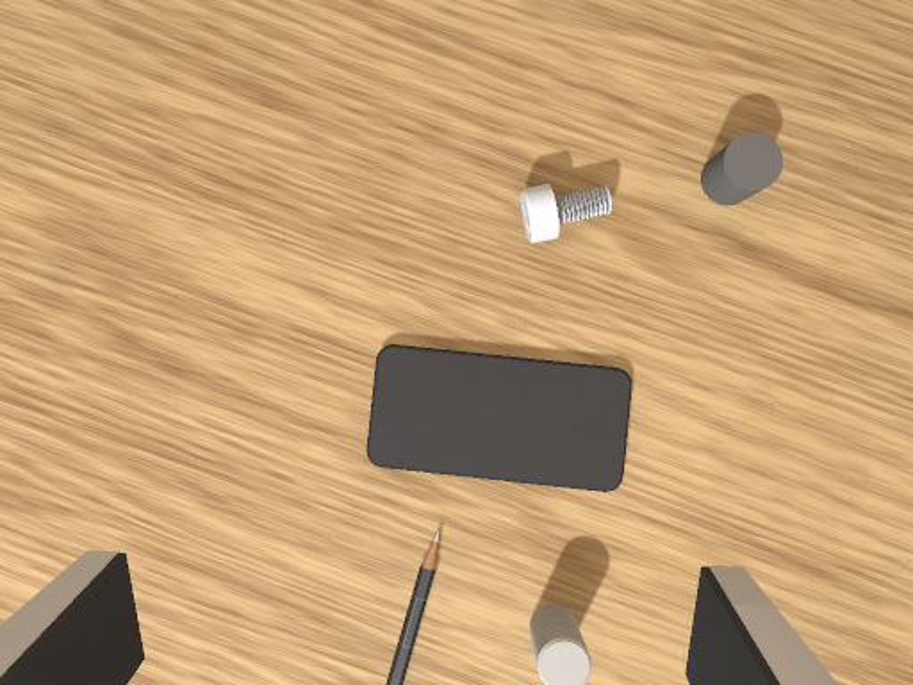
Query: Gripper needs to go left or right to reach the phone?
Result: right
Query: In the image from the wrist camera, what shift lines the gripper up on the cylinder seen at 559,646? Use centimetres.
Result: right: 5.6 cm and down: 15.3 cm
Query: How far away is the bolt from the hand's fingertips? Use centimetres.
Result: 25.2 cm
Query: What's the sideways correction so the jaws line up with the cylinder seen at 742,168? Use centimetres.
Result: right: 15.3 cm
